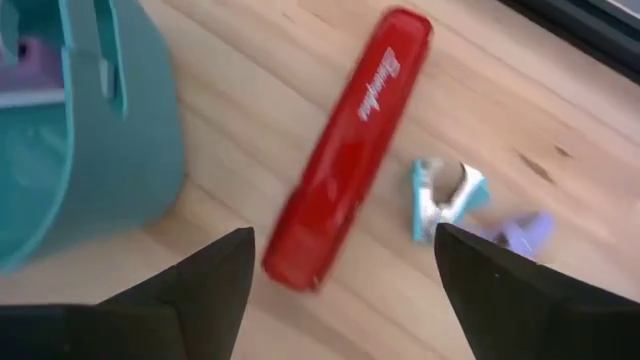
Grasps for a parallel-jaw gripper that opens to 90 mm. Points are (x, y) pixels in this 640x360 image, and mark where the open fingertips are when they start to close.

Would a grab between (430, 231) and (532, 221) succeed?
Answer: No

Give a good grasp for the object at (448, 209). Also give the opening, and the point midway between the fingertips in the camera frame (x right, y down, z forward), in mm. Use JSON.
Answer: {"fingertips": [[442, 145], [444, 235]], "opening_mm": 59, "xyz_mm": [83, 5, 212]}

